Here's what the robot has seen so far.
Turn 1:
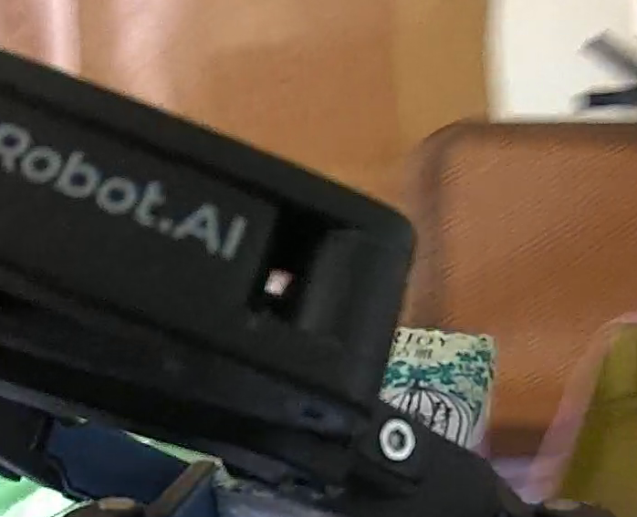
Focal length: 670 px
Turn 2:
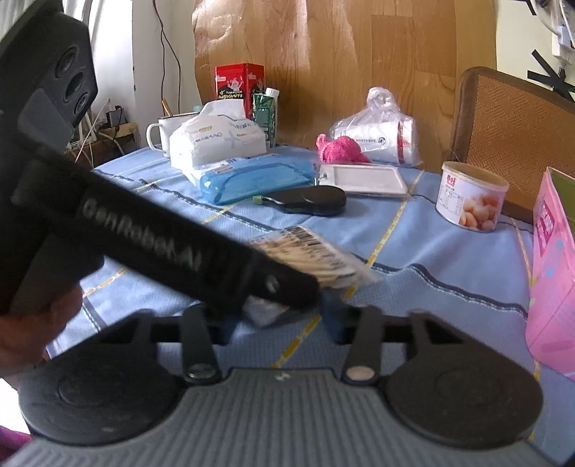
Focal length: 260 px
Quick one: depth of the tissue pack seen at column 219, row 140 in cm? 39.8
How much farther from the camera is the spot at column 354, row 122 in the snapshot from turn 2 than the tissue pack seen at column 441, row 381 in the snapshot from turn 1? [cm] 29.8
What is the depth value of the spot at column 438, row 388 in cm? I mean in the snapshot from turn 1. 15.1
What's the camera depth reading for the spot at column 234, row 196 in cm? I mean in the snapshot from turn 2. 28.6
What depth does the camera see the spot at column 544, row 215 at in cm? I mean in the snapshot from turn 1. 54.1
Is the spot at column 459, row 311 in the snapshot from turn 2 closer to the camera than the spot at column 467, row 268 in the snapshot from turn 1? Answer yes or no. Yes.
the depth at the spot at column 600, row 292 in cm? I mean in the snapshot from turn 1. 52.4
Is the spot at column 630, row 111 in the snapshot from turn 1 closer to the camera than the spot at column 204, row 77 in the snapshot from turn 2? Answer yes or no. Yes.
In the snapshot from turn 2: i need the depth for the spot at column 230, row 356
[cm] 12.8
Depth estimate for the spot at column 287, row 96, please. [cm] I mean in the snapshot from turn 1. 61.1
